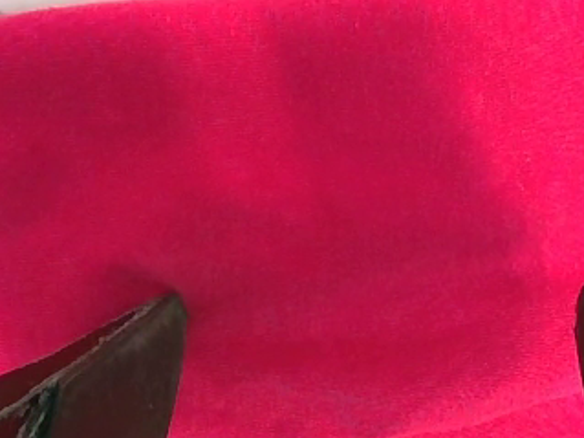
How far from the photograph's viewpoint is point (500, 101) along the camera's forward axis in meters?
0.136

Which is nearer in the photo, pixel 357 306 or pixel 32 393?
pixel 32 393

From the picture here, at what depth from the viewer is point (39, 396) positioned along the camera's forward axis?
9.5cm

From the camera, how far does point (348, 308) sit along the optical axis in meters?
0.151

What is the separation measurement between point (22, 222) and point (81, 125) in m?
0.022

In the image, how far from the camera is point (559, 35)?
13.2 cm

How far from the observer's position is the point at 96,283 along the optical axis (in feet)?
0.475

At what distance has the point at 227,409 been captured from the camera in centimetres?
15.5

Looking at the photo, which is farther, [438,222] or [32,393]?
[438,222]

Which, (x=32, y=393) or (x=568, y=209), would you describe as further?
(x=568, y=209)

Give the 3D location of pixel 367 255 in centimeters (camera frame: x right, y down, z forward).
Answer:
(1.6, 0.8, 14.7)

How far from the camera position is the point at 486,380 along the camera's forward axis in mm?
154

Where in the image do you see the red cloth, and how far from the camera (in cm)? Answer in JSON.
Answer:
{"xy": [392, 143], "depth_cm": 13.8}

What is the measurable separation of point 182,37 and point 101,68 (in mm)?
15

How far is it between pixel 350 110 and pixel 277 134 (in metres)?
0.014

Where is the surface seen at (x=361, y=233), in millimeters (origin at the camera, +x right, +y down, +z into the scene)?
(14, 3, 145)

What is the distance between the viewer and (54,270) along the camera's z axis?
0.144m

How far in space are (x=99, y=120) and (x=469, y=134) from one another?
0.225 feet
